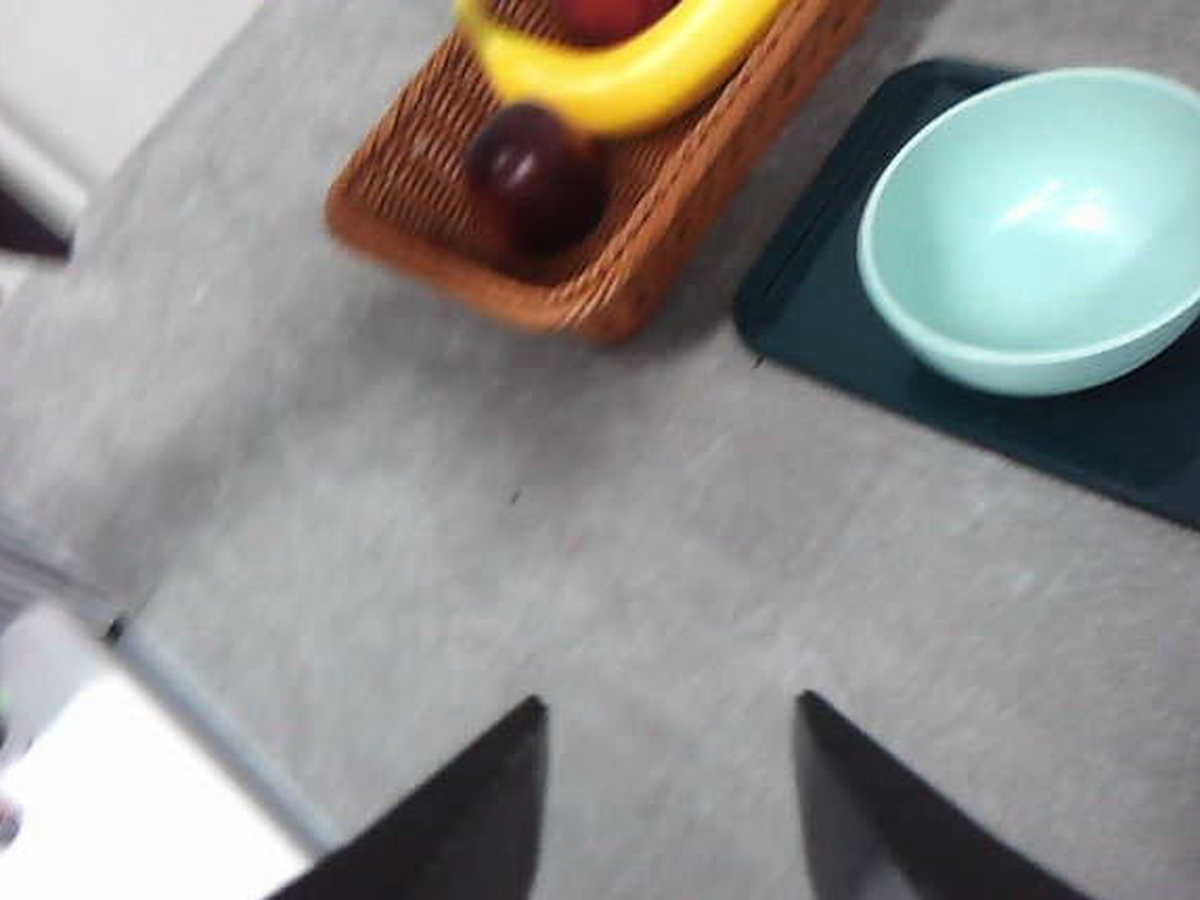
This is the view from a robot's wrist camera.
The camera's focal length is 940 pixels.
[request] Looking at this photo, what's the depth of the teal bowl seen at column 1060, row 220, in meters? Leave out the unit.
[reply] 0.362
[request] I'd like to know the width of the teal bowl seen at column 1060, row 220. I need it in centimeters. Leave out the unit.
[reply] 12.0
